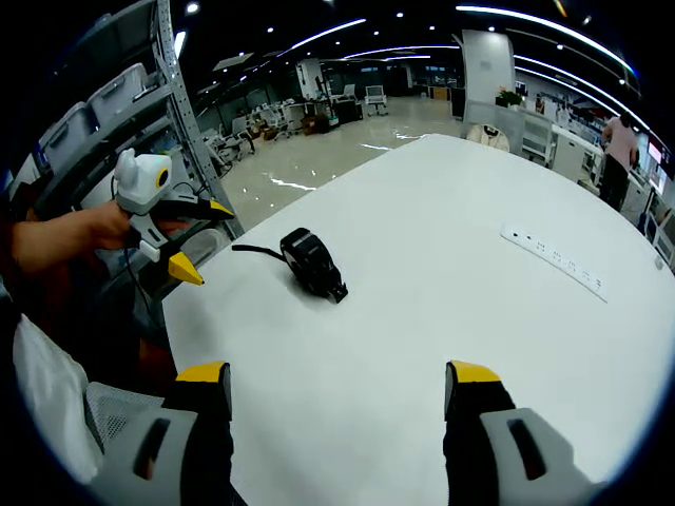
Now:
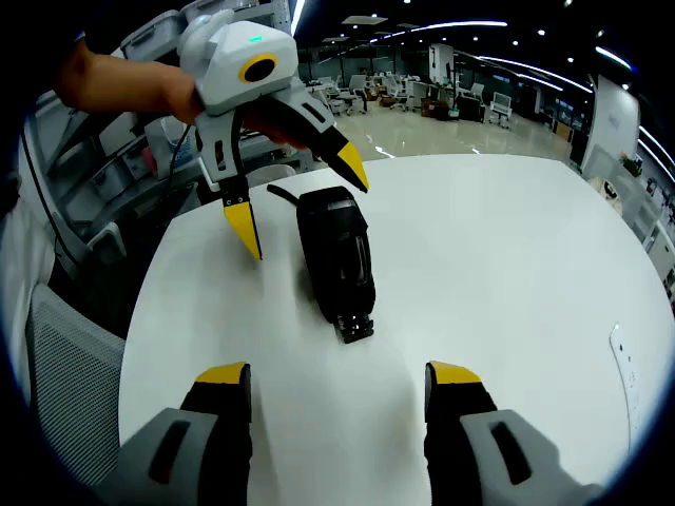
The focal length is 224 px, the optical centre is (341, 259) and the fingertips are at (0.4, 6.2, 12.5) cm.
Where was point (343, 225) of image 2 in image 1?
[312, 245]
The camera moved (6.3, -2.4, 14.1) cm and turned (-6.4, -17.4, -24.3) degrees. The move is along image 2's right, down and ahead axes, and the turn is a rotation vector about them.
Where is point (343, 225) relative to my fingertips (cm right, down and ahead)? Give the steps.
Same point in image 1: (312, 245)
Lens distortion: small
With the camera's turn undone = (312, 245) rotated by (6.4, 17.4, 24.3) degrees = (393, 223)
Parallax in x = 393 − 343 = 50 px
Pixels from centre = 393 − 341 = 52 px
Depth = (focal length × move right − pixels from centre × move ahead) / parallax = (224 × 6.3 − 52 × 14.1) / 50 = (1411.2 − 733.2) / 50 = 678 / 50 = 13.6 cm
Right of the camera = (x − centre x) × depth / focal length = (343 − 341) × 13.6 / 224 = 0.1 cm
Down from the camera = (y − centre y) × depth / focal length = (225 − 259) × 13.6 / 224 = -2.1 cm
Offset = (right, down, depth) − fingertips = (0.1, -2.1, 13.6) − (0.4, 6.2, 12.5) = (-0.3, -8.3, 1.1) cm
Between the fingers? no
